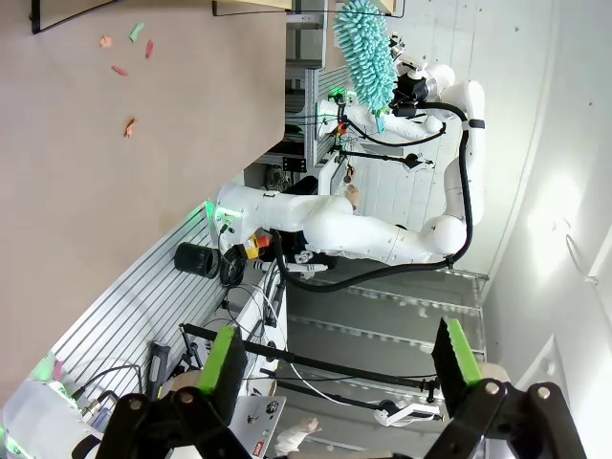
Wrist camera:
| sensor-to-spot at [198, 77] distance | 59.6 cm |
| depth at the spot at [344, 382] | 269.8 cm |
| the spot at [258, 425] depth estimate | 100.0 cm |
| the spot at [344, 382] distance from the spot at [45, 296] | 266.1 cm |
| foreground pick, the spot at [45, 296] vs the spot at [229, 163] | the spot at [45, 296] |
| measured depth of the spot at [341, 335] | 316.2 cm |
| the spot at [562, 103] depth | 230.4 cm |
